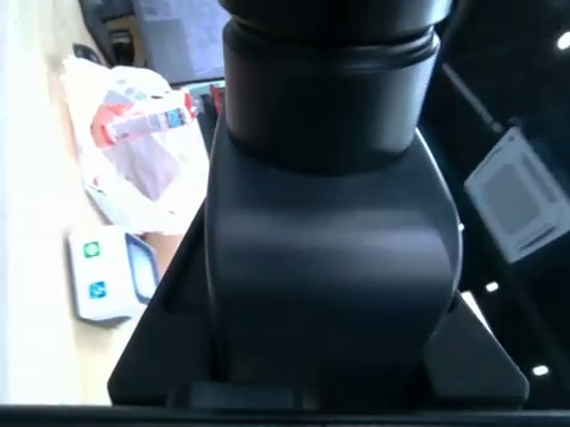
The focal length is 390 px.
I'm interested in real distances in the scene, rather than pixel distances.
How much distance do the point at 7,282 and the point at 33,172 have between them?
5.75 inches

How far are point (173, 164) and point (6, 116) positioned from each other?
16.21 inches

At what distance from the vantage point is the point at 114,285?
1.314 ft

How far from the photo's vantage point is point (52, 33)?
60.8cm

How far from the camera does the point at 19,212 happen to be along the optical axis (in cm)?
35.0

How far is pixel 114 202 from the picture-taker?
556 millimetres

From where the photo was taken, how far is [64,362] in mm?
349

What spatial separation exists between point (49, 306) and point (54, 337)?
2.9 centimetres

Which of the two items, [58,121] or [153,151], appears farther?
[153,151]

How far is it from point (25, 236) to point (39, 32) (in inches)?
14.38

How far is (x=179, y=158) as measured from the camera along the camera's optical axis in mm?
777

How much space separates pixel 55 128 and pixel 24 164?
5.16 inches

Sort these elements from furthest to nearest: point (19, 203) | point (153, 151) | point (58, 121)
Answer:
point (153, 151), point (58, 121), point (19, 203)

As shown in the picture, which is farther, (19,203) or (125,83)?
(125,83)

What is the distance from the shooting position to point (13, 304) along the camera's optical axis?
0.984ft

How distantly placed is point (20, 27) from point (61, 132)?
0.14 metres

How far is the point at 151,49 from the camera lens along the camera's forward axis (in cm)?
92.6

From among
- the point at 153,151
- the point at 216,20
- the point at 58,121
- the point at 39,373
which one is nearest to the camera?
the point at 39,373

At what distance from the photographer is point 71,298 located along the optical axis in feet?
1.30

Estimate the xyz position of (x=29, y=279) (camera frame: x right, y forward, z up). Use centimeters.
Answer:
(-22.6, 33.3, -5.8)

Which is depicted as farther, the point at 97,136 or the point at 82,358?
the point at 97,136

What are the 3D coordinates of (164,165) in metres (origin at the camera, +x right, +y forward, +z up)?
(-0.250, 0.798, 0.099)

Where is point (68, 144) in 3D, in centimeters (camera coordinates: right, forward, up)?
(-30.1, 52.7, 9.7)
